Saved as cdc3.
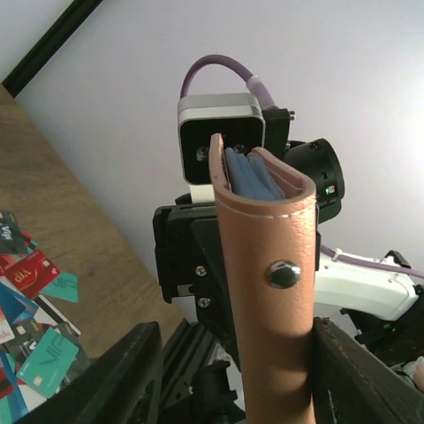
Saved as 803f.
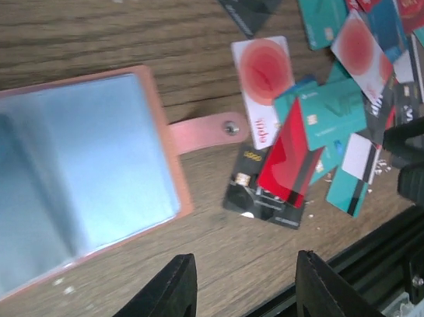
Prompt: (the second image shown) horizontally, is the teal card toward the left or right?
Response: right

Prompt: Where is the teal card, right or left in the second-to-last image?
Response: left

